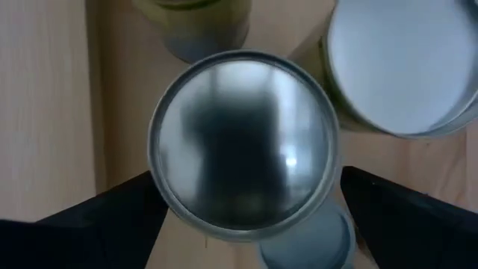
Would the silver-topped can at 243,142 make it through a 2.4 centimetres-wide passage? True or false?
False.
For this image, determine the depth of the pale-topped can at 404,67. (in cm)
The depth is 7.9 centimetres.
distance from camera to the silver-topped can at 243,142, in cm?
Roughly 7.7 centimetres from the viewpoint.
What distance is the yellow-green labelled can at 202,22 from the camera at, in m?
It's 0.105 metres away.
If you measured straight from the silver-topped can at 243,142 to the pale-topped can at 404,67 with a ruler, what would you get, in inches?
About 2.3 inches.
